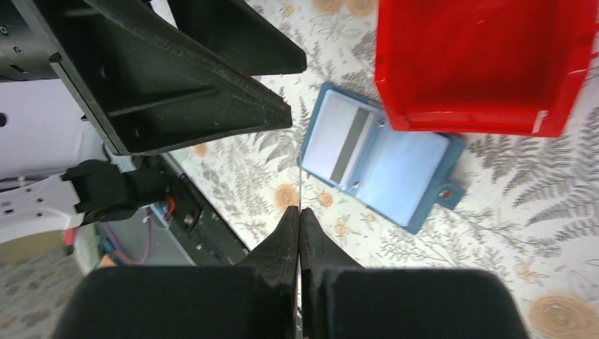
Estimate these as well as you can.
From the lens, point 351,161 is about 32.4 centimeters away.
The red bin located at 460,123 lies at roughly 24.0 centimeters from the camera.
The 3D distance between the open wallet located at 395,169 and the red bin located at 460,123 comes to 7.7 centimeters.
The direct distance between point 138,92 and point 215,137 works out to 3.9 centimeters.
